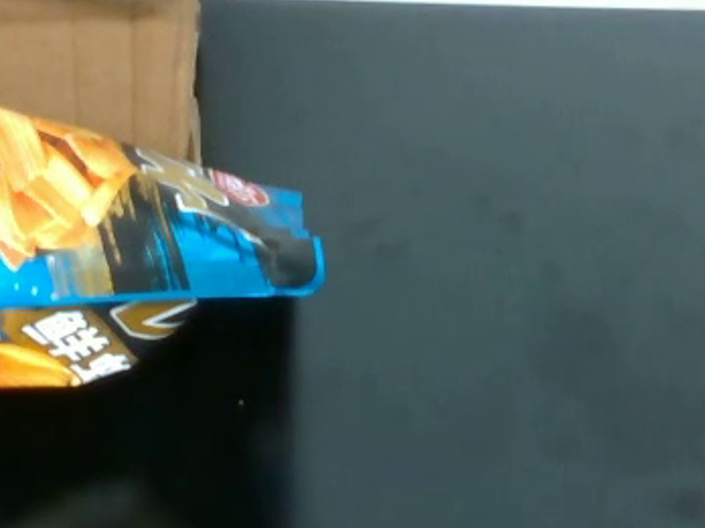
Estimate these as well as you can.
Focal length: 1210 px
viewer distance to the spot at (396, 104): 540 mm
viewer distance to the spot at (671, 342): 449 mm
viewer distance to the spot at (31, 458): 375 mm
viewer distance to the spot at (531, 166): 519 mm
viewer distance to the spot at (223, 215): 333 mm
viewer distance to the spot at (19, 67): 355 mm
